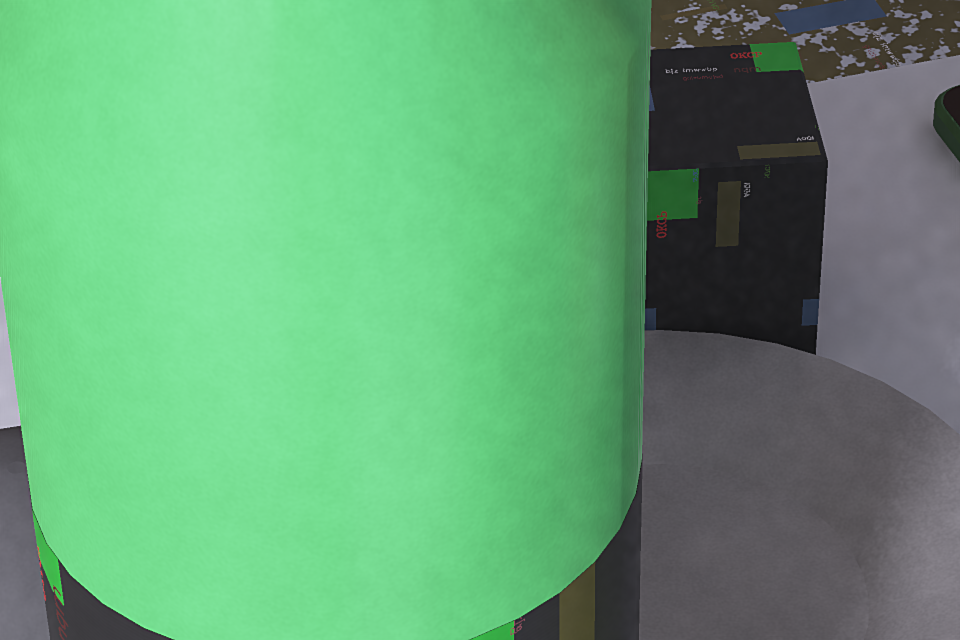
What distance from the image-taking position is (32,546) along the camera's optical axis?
0.576 m

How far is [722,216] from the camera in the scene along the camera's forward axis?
68.4 cm

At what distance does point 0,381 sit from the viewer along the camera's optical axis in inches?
28.01

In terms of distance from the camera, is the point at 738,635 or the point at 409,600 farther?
the point at 738,635

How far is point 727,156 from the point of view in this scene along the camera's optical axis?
677 millimetres

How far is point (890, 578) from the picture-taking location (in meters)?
0.646

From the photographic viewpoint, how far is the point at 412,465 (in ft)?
1.312

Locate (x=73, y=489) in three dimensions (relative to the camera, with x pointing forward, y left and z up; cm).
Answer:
(42.0, 5.4, -2.3)

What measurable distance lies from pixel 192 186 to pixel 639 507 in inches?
4.21

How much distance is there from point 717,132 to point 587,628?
261 mm

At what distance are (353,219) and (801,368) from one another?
0.326 meters

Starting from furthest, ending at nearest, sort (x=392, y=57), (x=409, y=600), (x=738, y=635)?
1. (x=738, y=635)
2. (x=409, y=600)
3. (x=392, y=57)

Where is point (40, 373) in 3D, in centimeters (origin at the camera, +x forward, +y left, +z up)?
(41.3, 5.8, -0.7)

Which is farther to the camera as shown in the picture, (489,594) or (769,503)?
(769,503)

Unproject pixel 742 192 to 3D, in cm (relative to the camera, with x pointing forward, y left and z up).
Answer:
(68.0, -5.7, 2.7)

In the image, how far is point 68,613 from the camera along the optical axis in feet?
1.447

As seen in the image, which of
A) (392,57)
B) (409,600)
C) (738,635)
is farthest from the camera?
(738,635)

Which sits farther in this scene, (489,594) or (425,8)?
(489,594)

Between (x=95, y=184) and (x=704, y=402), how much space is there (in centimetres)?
32.2

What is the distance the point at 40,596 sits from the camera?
1.883ft

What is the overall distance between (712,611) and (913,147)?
0.585ft

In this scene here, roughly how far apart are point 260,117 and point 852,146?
1.395 ft

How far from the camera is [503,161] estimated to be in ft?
1.239
